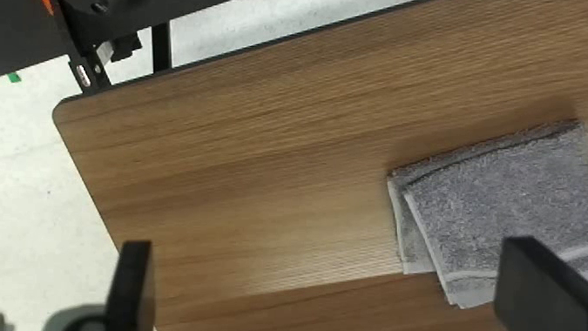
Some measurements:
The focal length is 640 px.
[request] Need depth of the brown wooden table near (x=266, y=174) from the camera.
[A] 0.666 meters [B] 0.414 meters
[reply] A
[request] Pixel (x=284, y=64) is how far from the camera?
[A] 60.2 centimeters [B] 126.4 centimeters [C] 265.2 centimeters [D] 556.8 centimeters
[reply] A
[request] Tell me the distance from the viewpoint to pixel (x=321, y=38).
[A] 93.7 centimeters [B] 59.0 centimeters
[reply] B
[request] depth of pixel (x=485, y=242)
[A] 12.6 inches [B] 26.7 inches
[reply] B
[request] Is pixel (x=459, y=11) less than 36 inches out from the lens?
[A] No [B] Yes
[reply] B
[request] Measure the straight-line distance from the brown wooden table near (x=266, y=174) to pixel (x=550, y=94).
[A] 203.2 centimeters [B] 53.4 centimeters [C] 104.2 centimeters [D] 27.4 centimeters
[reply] D
